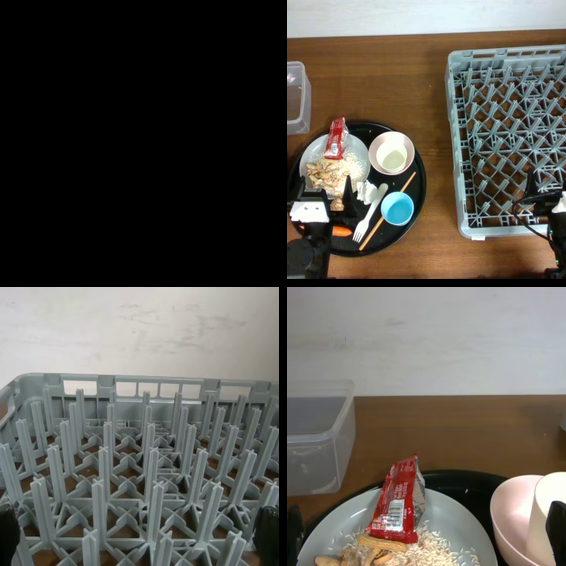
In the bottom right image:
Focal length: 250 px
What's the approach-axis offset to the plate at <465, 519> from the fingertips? 0.137m or so.
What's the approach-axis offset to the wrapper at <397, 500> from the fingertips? 0.137m or so.
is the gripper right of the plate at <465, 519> No
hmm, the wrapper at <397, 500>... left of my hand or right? Pretty sure it's left.
